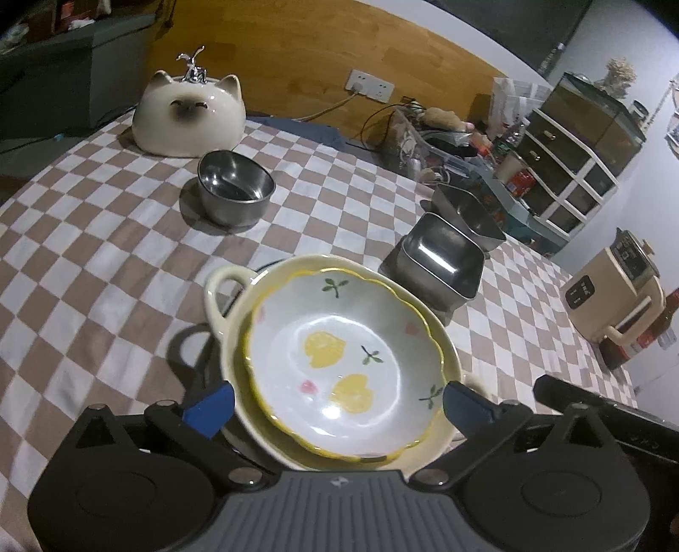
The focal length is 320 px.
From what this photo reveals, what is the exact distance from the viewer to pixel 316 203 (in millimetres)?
412

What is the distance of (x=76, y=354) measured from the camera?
18.9 centimetres

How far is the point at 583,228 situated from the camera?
80.4 cm

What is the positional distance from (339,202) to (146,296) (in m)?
0.290

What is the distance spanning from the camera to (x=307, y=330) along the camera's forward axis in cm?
25.2

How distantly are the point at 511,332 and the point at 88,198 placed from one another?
0.583 m

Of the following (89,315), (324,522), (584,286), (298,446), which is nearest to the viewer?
(324,522)

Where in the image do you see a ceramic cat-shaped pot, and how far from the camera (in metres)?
[189, 115], 0.327 metres

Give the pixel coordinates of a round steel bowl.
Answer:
[236,191]

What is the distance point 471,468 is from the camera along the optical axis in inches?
2.47

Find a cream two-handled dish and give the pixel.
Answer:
(225, 293)

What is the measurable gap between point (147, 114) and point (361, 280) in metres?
0.373

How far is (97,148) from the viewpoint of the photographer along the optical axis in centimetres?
32.6

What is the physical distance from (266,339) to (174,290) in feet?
0.366

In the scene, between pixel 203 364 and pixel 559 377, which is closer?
pixel 203 364

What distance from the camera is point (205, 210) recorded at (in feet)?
1.034

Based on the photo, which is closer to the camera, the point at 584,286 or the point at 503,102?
the point at 584,286

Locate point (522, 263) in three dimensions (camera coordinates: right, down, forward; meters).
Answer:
(0.367, -0.097, 0.554)

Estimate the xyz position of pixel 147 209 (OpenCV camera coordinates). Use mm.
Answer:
(-216, -116, 300)

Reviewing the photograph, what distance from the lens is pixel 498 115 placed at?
0.894 metres
